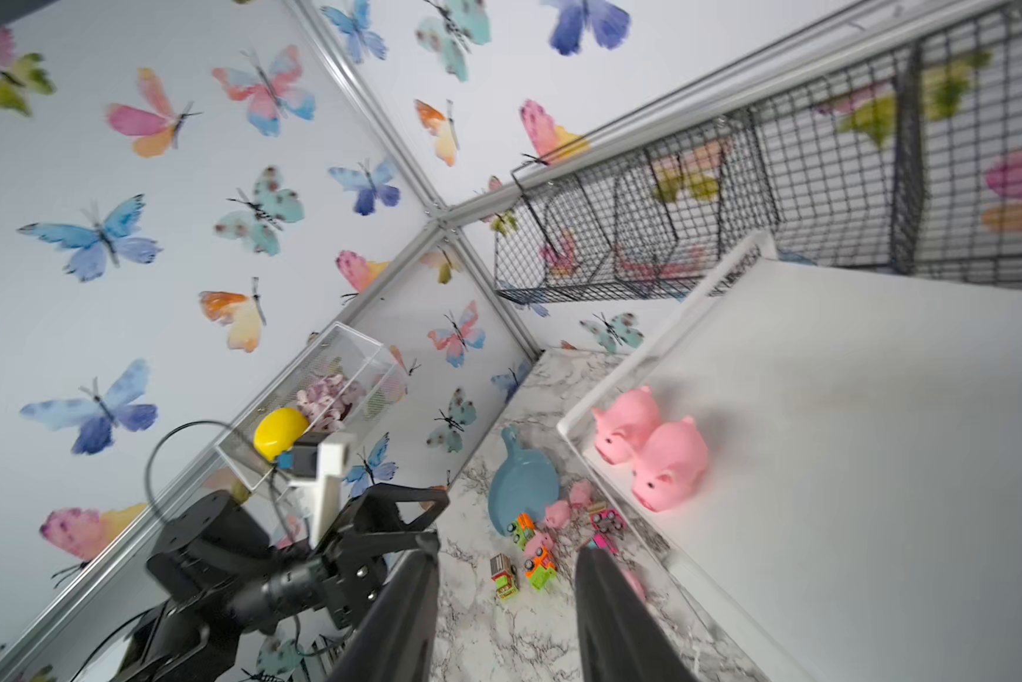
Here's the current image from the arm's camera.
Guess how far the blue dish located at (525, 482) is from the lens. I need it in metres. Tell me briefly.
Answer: The camera is separated from the blue dish located at (525, 482) by 0.732 m.
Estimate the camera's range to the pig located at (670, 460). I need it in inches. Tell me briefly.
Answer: The camera is separated from the pig located at (670, 460) by 8.1 in.
